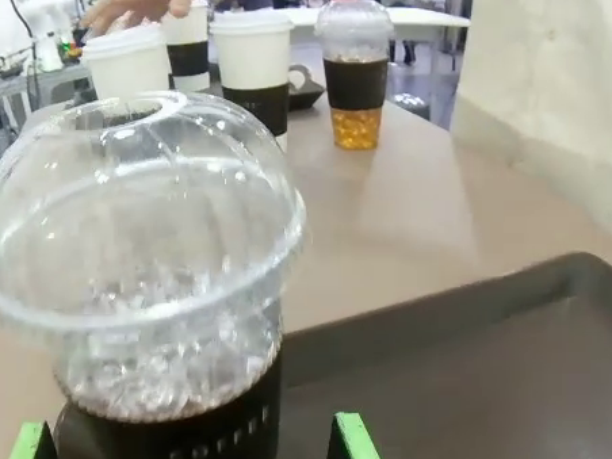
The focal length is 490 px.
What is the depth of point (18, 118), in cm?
228.2
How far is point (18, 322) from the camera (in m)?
0.104
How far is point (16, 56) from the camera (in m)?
2.355
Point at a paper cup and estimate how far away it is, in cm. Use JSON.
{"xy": [253, 41], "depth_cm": 45.5}
